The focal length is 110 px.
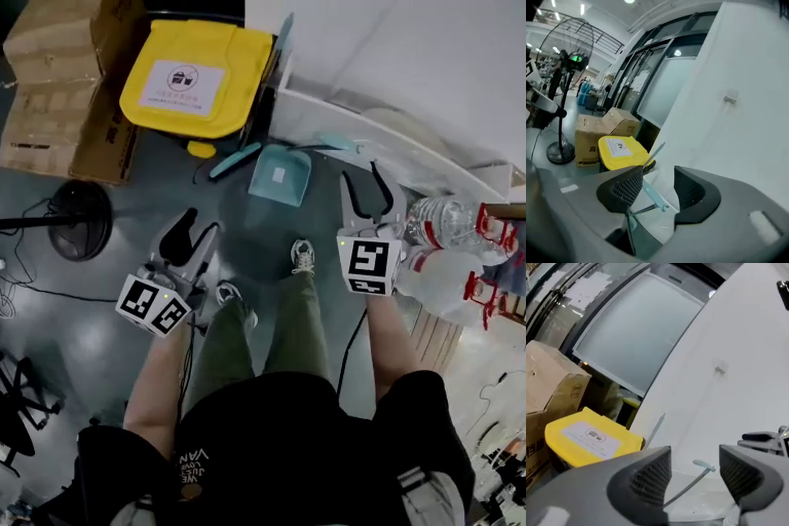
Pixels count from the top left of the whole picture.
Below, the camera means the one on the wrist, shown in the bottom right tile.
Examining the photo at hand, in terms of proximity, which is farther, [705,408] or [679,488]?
[705,408]

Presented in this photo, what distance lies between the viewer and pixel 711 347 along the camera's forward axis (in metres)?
0.672

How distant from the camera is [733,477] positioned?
0.069m

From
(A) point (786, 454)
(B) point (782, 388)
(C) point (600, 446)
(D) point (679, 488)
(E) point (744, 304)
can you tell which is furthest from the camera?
(B) point (782, 388)

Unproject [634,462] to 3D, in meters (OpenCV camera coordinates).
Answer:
(-0.021, 0.052, 0.081)

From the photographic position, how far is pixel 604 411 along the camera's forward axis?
1.332 m

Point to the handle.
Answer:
[693,482]

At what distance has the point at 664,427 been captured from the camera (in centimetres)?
69.9

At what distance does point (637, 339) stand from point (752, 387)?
113.6 centimetres

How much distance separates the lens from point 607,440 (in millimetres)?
448

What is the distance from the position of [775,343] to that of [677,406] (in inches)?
52.28

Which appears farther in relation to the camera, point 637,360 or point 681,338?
point 637,360

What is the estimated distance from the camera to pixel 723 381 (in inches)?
27.16

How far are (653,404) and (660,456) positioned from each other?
0.577 meters

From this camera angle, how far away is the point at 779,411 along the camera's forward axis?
72.5cm

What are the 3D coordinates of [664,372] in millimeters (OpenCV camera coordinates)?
(41, -131, 663)

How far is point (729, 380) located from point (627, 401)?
117.9cm

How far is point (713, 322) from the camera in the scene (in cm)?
65.6
